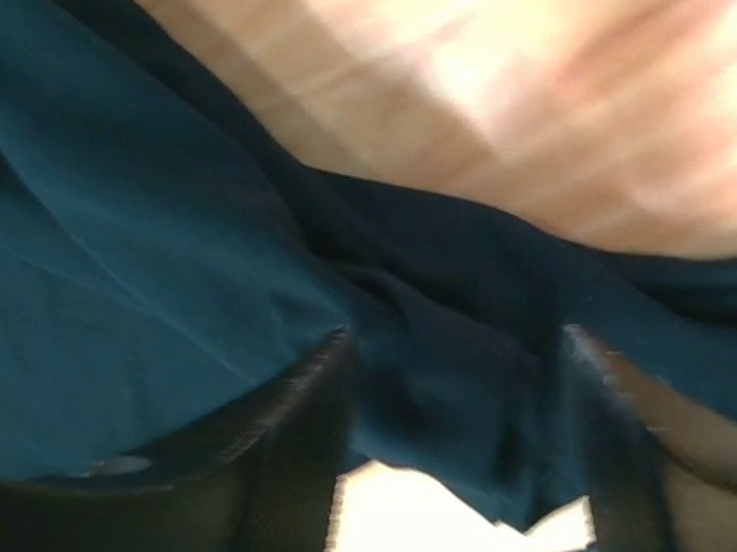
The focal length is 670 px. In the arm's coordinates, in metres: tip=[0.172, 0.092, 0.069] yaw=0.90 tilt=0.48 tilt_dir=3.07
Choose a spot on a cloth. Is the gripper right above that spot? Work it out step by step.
Cloth: pixel (136, 258)
Spot straight below the gripper: (511, 252)
Gap right in the image ≈ -0.097 m
Gap up in the image ≈ 0.003 m
Image right, in the arm's axes = (cos(yaw), sin(yaw)) = (cos(0.90), sin(0.90)) = (0.622, 0.783)
Image up, in the arm's axes = (-sin(yaw), cos(yaw)) = (-0.783, 0.622)
Move = gap right × image right + gap up × image up = -0.097 × (0.622, 0.783) + 0.003 × (-0.783, 0.622) = (-0.063, -0.074) m
Target = tip + move = (0.172, 0.092) + (-0.063, -0.074) = (0.109, 0.018) m
Distance to move = √((-0.063)² + (-0.074)²) = 0.097 m
Lined up (within 0.02 m)? 0.097 ≥ 0.02, so no
